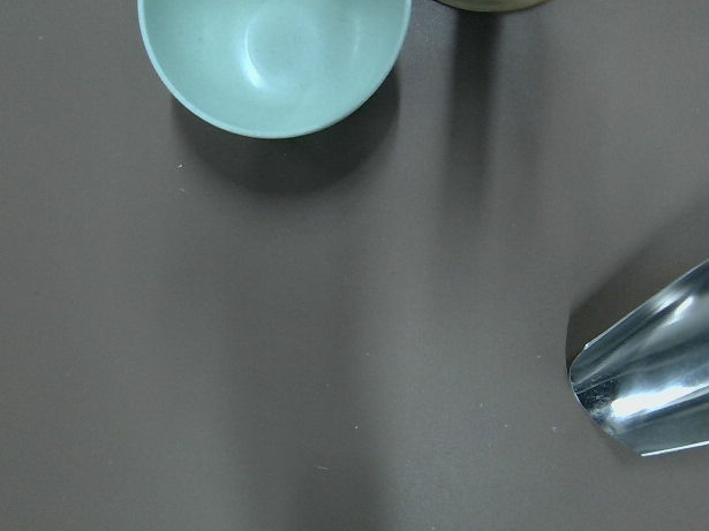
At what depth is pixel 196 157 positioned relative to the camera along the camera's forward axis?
1.057 ft

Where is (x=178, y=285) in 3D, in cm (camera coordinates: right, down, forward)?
(-10.8, 1.2, 32.6)

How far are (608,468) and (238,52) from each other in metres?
0.32

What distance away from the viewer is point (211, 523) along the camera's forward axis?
0.33 m

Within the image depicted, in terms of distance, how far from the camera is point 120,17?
1.056 feet

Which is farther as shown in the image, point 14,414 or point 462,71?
point 14,414

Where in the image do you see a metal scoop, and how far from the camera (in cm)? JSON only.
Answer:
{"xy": [657, 379], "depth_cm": 29.6}

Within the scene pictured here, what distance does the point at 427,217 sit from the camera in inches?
12.35

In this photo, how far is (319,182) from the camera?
0.32 meters

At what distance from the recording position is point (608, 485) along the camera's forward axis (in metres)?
0.31

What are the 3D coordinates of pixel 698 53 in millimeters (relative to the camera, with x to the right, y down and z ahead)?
(194, -120, 299)

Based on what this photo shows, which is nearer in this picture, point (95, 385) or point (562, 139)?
point (562, 139)

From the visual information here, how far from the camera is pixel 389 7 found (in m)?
0.27

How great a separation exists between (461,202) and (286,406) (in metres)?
0.16

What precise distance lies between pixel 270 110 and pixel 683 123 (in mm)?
234

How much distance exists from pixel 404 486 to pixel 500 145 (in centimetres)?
21.0

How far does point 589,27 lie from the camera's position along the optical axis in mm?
303
